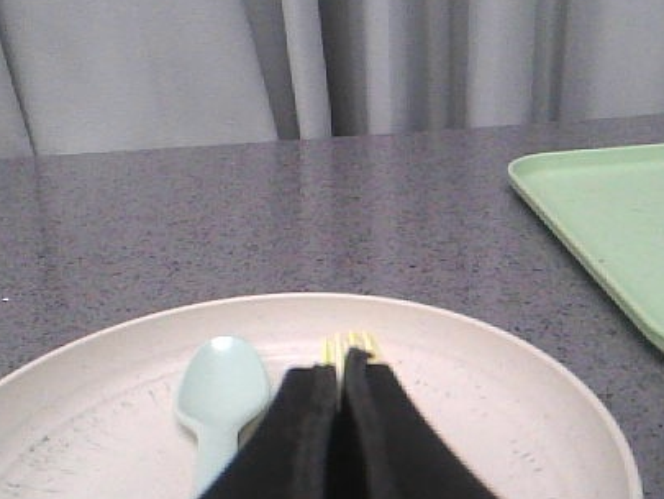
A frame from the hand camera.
When you look at this photo, can you tell me which of the two, point (110,50) or point (381,279), is positioned farther away from the camera that took it?
point (110,50)
When you look at this photo, can you tell me which of the two, point (309,306) or point (50,153), is positioned farther away from the camera that took it?
point (50,153)
When you look at this photo, can you tell me which of the two, point (22,463) or point (81,297), is positioned farther away from the camera that took it?
point (81,297)
How far is point (110,50) from point (381,279)? Report lengths in millimeters. Leave out the unit.
340
If you measured straight from point (309,306) to point (22,0) with a ruler, what would you get? Report lengths in millimeters. Leave out the unit.
415
Please report the distance between the lens and point (22,0). Report lengths in millimeters. Leave out the unit.
596
Measure point (50,153) to point (22,463), straight line. Report lengths in millimeters. Leave out the unit.
435
